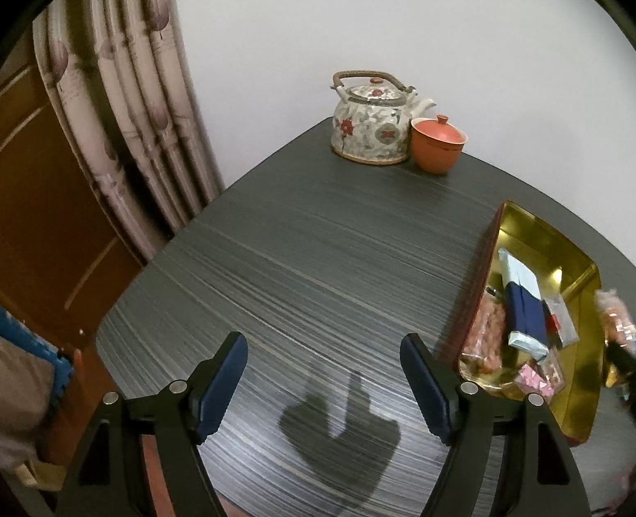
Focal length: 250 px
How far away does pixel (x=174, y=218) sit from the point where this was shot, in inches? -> Its depth is about 32.9 in.
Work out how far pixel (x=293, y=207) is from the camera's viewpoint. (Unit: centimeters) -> Roughly 31.6 cm.
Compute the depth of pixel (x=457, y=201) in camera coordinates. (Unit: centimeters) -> Close to 32.1 cm.
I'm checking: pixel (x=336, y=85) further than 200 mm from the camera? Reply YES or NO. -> YES.
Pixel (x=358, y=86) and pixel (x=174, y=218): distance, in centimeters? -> It's about 79.2 cm.
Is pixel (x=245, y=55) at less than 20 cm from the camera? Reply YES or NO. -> NO.
